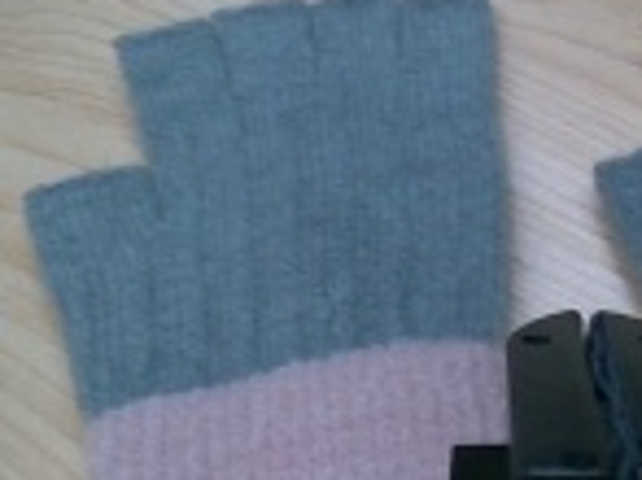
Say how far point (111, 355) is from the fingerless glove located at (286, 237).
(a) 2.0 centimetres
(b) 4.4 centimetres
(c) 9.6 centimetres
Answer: b
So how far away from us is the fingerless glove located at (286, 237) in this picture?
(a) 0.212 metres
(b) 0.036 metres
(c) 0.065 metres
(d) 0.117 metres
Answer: a
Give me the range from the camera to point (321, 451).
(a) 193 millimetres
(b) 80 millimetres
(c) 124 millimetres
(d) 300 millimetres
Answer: a
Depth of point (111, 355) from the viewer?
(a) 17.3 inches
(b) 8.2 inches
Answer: b
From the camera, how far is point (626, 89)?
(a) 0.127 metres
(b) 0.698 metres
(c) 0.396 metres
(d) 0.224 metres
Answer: d
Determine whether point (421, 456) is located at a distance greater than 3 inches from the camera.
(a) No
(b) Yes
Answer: b
